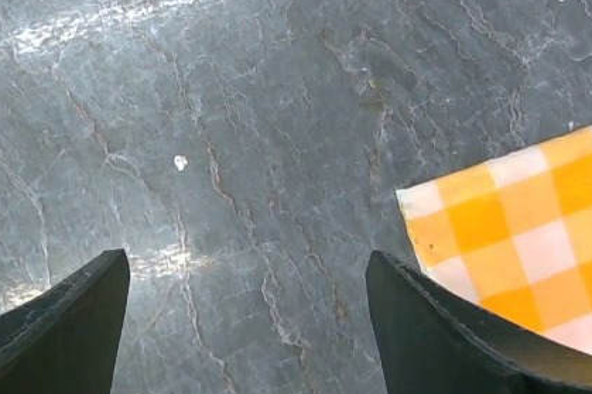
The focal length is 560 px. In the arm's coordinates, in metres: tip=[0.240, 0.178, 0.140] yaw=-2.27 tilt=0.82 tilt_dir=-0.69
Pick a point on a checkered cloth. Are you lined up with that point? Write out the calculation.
Checkered cloth: pixel (575, 236)
Going straight down, the gripper lands at: (253, 219)
Offset right in the image ≈ 0.157 m
Offset up in the image ≈ -0.009 m
Image right, in the arm's axes = (cos(yaw), sin(yaw)) = (cos(-2.27), sin(-2.27)) = (-0.644, -0.765)
Image up, in the arm's axes = (-sin(yaw), cos(yaw)) = (0.765, -0.644)
Move = offset right × image right + offset up × image up = 0.157 × (-0.644, -0.765) + (-0.009) × (0.765, -0.644) = (-0.108, -0.114) m
Target = tip + move = (0.240, 0.178) + (-0.108, -0.114) = (0.132, 0.064) m
Distance to move = √((-0.108)² + (-0.114)²) = 0.157 m
Lined up (within 0.02 m)? 0.157 ≥ 0.02, so no
